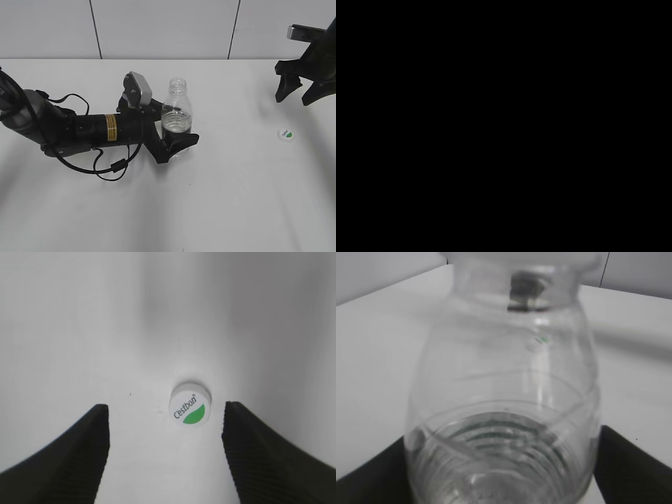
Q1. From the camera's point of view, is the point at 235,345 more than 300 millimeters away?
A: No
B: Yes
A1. A

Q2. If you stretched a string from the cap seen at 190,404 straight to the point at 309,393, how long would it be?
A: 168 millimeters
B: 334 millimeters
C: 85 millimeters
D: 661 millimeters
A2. C

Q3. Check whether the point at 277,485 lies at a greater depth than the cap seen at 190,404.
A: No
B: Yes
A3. A

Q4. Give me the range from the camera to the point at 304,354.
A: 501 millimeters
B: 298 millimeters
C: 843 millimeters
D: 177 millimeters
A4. D

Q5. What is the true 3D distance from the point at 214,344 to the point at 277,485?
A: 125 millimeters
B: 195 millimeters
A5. A

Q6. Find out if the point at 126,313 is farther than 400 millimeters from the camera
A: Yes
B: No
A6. B

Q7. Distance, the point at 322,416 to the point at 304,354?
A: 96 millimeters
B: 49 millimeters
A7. B

